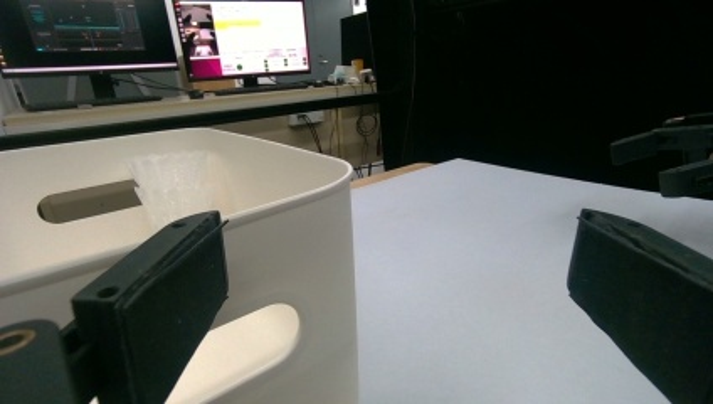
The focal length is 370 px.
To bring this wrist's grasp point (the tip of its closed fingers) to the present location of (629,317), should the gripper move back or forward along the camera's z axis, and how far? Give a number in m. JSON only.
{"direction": "back", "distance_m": 0.039}

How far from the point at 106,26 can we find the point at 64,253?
157.8 centimetres

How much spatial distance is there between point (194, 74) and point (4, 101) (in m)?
0.71

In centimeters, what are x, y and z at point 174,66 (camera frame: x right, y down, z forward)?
(-82.4, -61.0, 163.4)

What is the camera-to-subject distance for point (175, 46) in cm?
163.1

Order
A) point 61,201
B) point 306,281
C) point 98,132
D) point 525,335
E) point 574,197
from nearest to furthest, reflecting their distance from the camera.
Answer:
1. point 306,281
2. point 525,335
3. point 574,197
4. point 98,132
5. point 61,201

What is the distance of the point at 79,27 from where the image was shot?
1.40m

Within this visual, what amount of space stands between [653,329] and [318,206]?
100mm

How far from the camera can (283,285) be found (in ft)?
0.44

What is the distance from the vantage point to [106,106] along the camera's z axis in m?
1.29

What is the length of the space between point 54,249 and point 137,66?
157.0 cm

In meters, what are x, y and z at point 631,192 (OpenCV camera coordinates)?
(0.388, -0.013, 0.511)

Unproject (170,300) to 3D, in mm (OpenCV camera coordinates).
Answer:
(-35, 19, 68)

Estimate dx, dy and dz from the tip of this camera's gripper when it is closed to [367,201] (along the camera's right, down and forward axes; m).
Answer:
(0.006, -0.009, 0.444)

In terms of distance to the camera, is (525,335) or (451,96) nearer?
(525,335)

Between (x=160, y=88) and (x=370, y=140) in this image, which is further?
(x=370, y=140)

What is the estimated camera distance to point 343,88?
1.77 meters

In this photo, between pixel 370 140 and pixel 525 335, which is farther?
pixel 370 140

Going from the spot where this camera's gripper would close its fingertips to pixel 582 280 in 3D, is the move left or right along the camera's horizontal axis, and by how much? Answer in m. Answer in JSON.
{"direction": "right", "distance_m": 0.045}

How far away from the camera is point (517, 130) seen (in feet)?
4.48

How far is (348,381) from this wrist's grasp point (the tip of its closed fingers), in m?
0.11

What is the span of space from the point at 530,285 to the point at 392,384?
0.545ft

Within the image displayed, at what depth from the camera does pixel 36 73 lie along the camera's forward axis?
1363 mm

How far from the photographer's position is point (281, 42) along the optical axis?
1.83 meters

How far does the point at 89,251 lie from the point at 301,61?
177.5cm

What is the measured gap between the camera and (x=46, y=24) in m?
1.34

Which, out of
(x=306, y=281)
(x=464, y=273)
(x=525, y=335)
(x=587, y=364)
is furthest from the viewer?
(x=464, y=273)
